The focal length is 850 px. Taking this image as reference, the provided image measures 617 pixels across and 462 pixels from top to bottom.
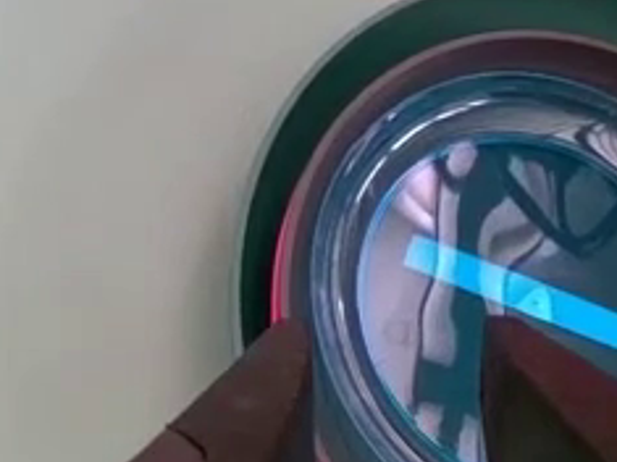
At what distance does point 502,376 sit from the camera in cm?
9.2

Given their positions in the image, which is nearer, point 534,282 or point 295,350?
point 295,350

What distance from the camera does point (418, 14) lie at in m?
0.29

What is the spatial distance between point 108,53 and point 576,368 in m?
0.25

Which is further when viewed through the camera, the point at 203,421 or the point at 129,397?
the point at 129,397

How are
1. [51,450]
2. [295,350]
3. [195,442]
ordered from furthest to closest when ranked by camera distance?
[51,450] → [295,350] → [195,442]

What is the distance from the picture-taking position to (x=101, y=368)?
0.27 metres

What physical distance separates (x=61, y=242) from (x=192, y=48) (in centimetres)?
8.8

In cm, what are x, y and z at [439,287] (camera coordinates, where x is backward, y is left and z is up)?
(-27.9, -4.2, -1.8)

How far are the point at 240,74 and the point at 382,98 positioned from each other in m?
0.06

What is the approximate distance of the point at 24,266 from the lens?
0.891ft

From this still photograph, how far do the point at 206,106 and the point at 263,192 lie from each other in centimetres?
6.3

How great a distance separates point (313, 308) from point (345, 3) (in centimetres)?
13.8

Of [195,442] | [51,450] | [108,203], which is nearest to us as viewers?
[195,442]

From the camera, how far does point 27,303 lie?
0.27 m

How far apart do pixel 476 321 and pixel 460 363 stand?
16mm

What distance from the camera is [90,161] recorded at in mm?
289

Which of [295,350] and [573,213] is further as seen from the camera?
[573,213]

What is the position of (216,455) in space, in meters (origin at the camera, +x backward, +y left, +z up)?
(-0.071, 0.008, -0.019)

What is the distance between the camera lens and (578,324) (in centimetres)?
28.6

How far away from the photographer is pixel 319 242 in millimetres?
264

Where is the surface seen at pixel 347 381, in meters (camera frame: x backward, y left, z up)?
(-0.256, -0.012, -0.045)

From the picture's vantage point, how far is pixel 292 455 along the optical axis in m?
0.08
